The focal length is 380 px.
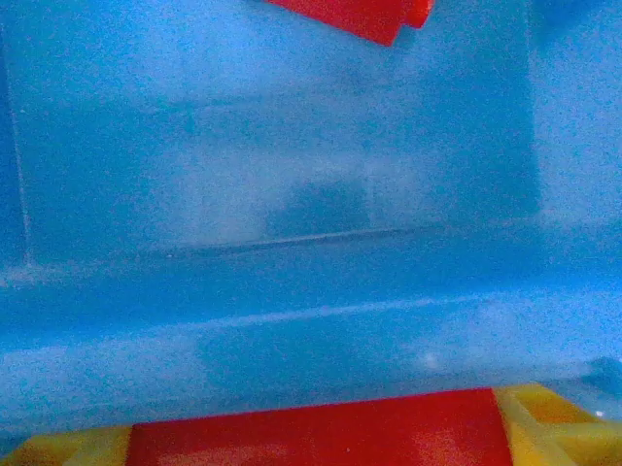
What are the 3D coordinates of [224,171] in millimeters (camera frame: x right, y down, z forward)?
(-22, -15, 93)

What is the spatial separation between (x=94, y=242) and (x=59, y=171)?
0.019 meters

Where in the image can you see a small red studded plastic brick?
(316, 433)

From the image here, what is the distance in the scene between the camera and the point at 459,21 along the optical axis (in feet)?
0.301

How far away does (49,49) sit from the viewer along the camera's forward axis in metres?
0.092

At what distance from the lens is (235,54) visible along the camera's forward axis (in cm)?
9.2

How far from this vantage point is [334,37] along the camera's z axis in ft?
0.302

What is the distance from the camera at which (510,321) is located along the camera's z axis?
0.042m

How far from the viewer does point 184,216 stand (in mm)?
93

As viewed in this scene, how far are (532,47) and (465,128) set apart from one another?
25 millimetres

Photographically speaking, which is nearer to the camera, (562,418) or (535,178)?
(562,418)

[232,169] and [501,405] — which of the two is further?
[232,169]

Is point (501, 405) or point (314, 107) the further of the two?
point (314, 107)

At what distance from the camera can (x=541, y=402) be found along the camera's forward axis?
7.1 centimetres

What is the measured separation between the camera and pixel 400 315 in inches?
1.65

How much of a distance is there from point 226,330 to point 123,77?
0.259ft

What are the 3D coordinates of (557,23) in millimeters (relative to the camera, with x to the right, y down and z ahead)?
(57, -49, 87)
